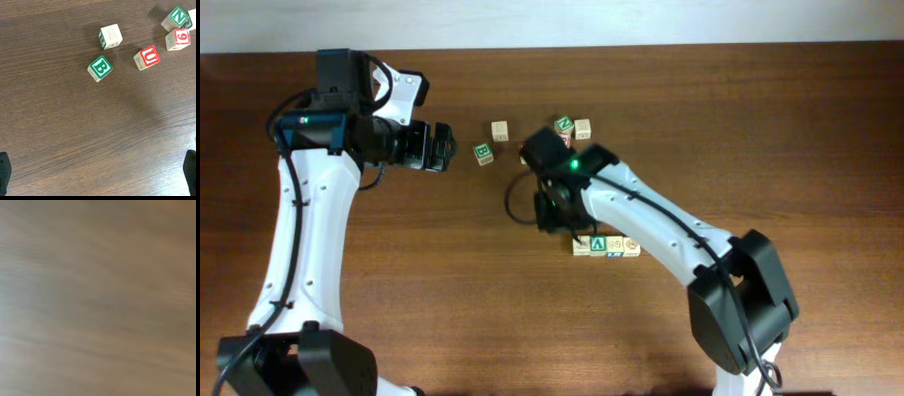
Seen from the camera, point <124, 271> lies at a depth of 174 mm.
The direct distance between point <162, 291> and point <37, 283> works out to 51 mm.
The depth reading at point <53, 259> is 182 mm.
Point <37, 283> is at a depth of 189 mm.
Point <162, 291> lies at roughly 171 mm from the camera.
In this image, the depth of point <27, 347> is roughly 202 mm.
